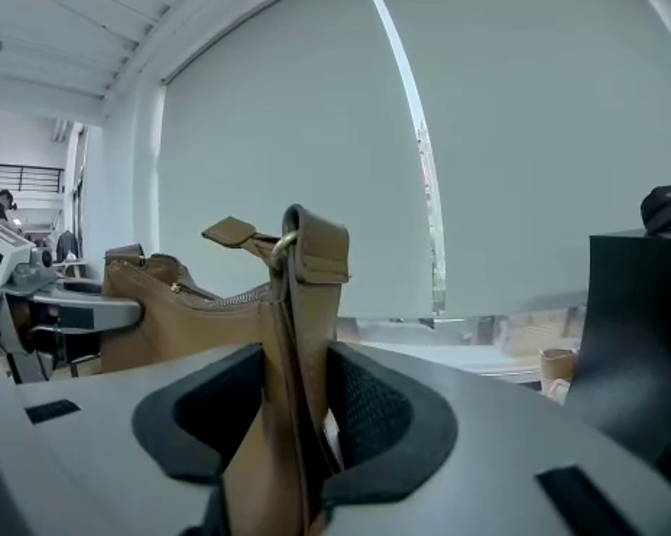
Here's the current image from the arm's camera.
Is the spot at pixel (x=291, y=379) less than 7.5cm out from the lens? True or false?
false
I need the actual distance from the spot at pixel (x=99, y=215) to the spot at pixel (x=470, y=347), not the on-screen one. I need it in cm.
around 336.8cm
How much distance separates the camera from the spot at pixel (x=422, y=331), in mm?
around 1364mm
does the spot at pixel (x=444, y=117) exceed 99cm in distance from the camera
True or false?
false
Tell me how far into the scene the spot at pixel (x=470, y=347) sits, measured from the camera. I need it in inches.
around 47.8in
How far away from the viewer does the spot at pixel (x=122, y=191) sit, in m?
around 1.170m
